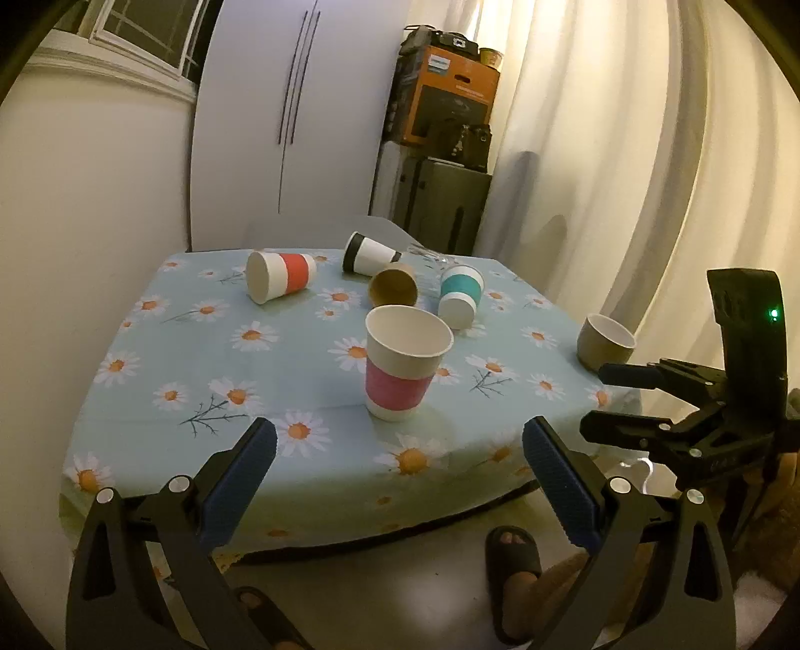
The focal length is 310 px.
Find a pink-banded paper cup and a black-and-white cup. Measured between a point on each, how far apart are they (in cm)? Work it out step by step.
Pink-banded paper cup: pixel (403, 363), depth ≈ 23.6 cm
Black-and-white cup: pixel (368, 254), depth ≈ 50.6 cm
Gap across the image ≈ 16.8 cm
Depth gap = 50.6 − 23.6 = 27.0 cm
Distance = √(gap across the image² + depth gap²) = √(16.8² + 27.0²) = 31.8 cm
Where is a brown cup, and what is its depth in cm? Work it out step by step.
Position in the image: (394, 286)
Edge pixels: (368, 285), (416, 283)
Size in pixels = √((416 − 368)² + (285 − 283)²) = 48 px
True size ≈ 6.7 cm
Distance = focal length × true size / size in pixels = 310 × 6.7 / 48 = 43.3 cm
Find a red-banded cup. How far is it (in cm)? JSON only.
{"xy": [280, 275], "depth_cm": 39.2}
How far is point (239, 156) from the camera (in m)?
1.192
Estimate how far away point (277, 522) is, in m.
0.217
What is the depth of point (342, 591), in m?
0.423
